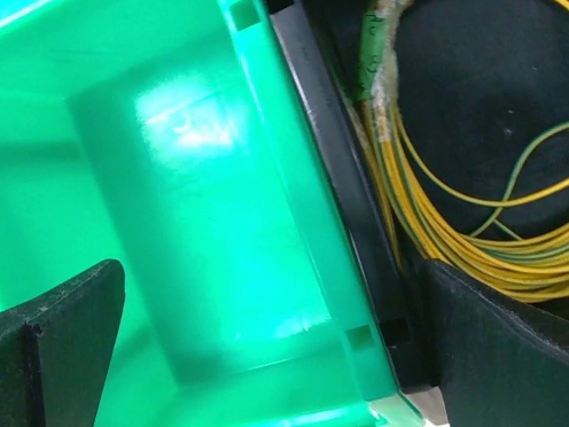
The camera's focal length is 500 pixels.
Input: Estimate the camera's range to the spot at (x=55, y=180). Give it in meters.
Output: 0.197
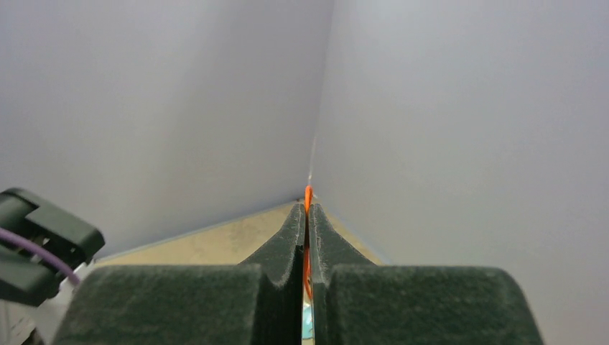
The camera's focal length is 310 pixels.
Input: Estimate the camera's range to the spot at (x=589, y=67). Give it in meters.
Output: 0.429
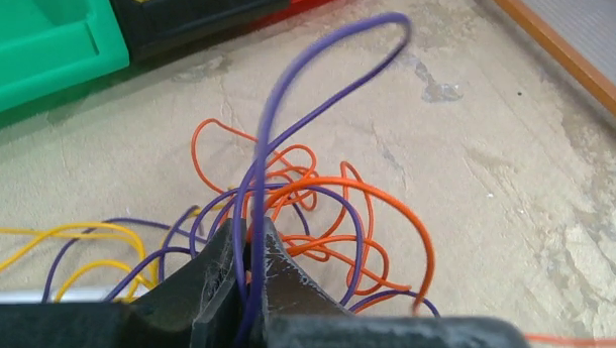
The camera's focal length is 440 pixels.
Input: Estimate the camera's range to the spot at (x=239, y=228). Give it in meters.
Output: 0.125
